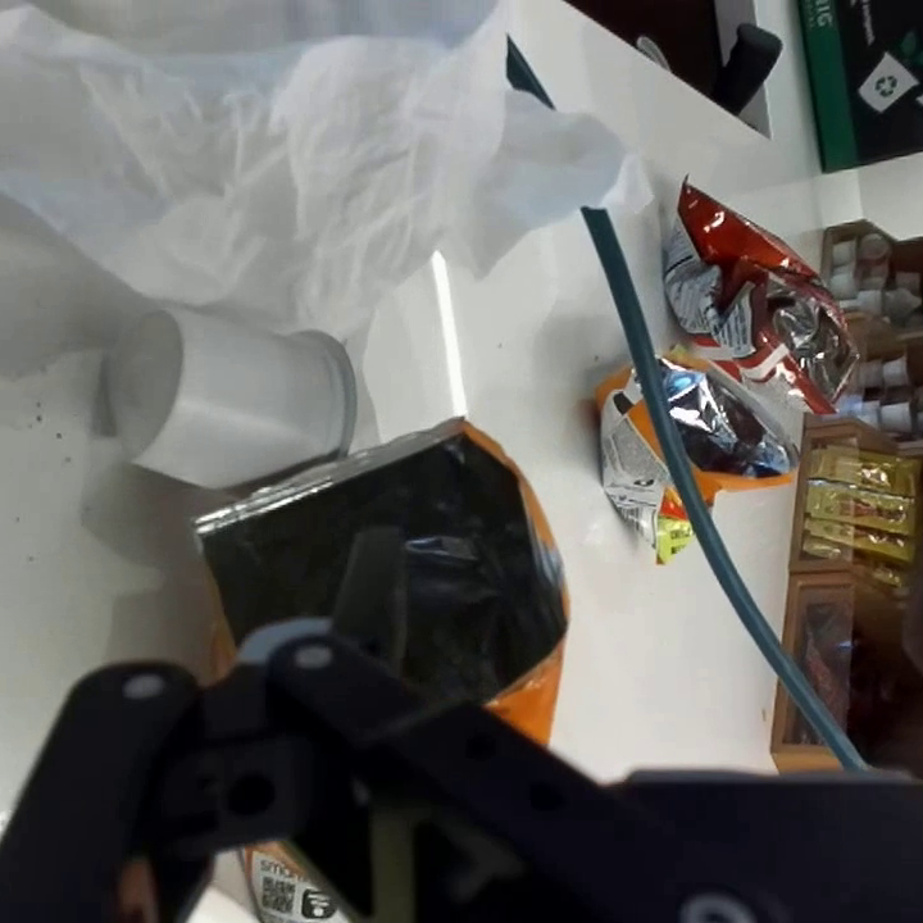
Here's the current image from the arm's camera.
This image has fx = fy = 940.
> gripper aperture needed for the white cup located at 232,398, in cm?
4.0 centimetres
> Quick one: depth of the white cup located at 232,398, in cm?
21.3 centimetres
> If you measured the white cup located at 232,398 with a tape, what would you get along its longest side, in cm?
6.0 centimetres
